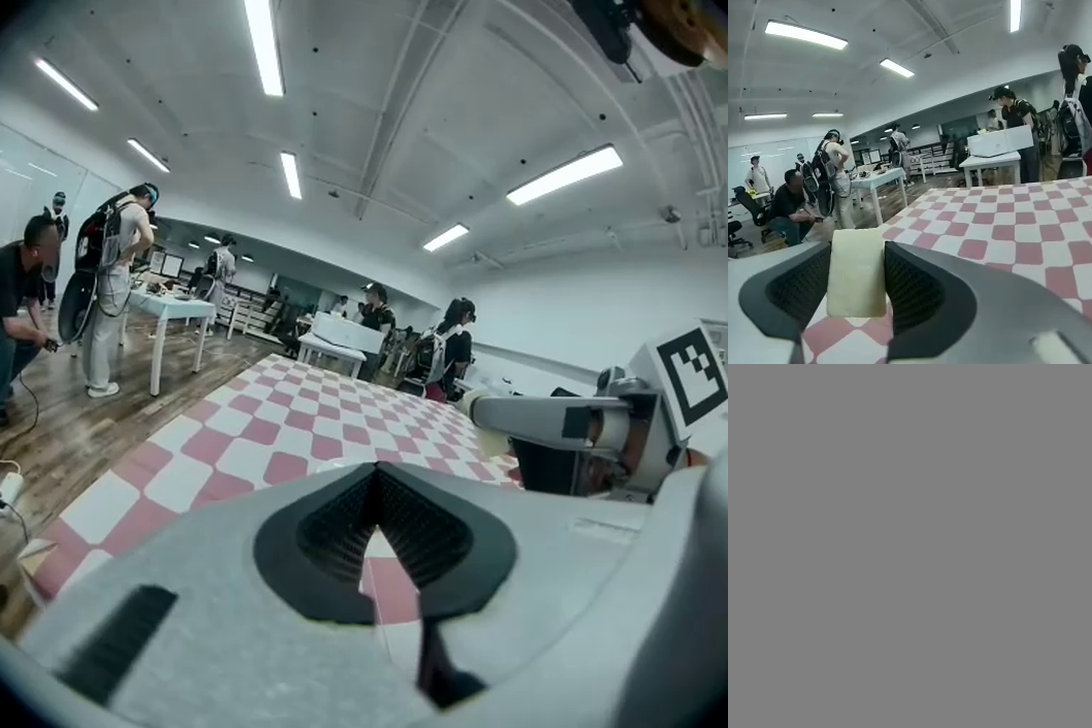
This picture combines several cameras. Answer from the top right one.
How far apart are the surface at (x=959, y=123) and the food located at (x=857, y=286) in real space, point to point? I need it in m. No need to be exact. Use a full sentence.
The vector from the surface at (x=959, y=123) to the food located at (x=857, y=286) has a length of 5.73 metres.
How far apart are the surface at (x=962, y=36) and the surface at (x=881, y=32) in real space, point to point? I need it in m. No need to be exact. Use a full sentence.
The vector from the surface at (x=962, y=36) to the surface at (x=881, y=32) has a length of 1.96 metres.
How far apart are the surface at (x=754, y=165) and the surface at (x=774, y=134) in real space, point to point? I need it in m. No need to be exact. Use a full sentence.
The vector from the surface at (x=754, y=165) to the surface at (x=774, y=134) has a length of 1.77 metres.
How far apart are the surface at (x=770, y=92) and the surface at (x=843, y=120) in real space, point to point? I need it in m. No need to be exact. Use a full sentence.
The vector from the surface at (x=770, y=92) to the surface at (x=843, y=120) has a length of 2.83 metres.
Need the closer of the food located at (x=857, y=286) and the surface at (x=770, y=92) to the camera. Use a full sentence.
Depth-wise, of the food located at (x=857, y=286) and the surface at (x=770, y=92), the nearer is the food located at (x=857, y=286).
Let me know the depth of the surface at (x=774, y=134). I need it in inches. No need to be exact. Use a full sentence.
From the viewpoint of this photo, the surface at (x=774, y=134) is 137 inches away.
